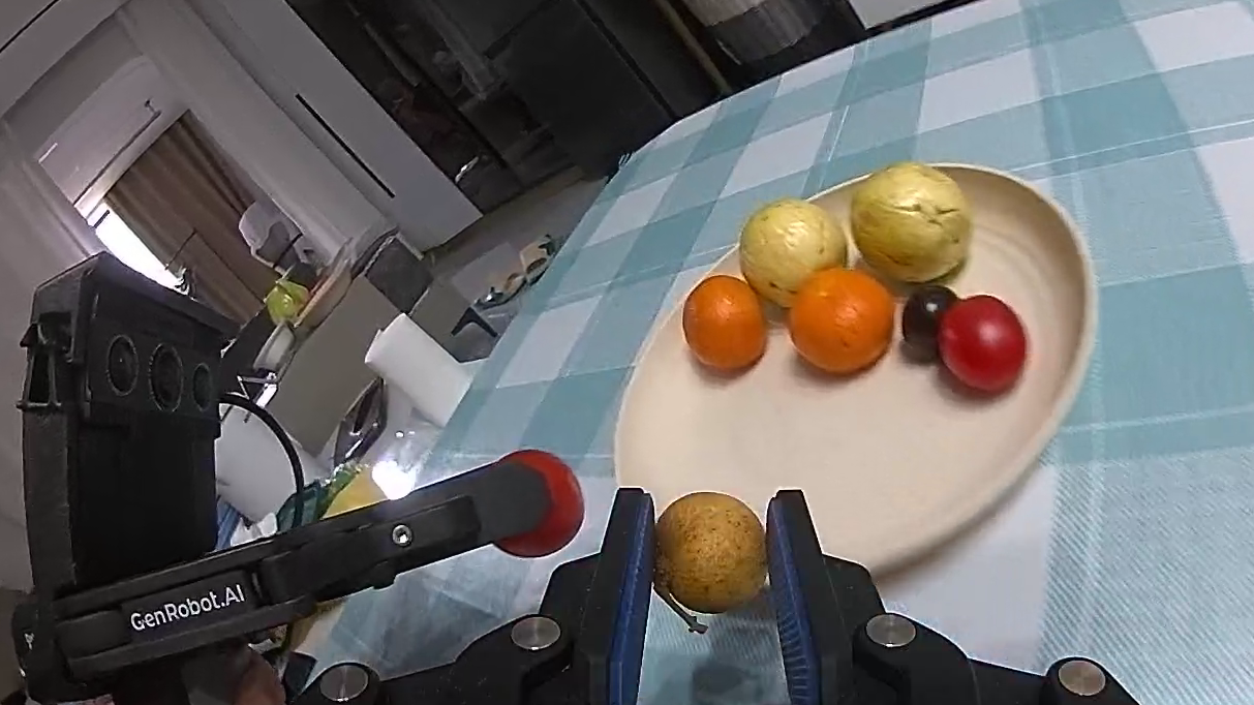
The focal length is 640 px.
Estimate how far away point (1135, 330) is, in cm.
17.7
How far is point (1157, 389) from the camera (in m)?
0.16
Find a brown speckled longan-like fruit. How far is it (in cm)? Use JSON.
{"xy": [711, 550], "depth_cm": 11.5}
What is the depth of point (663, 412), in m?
0.28
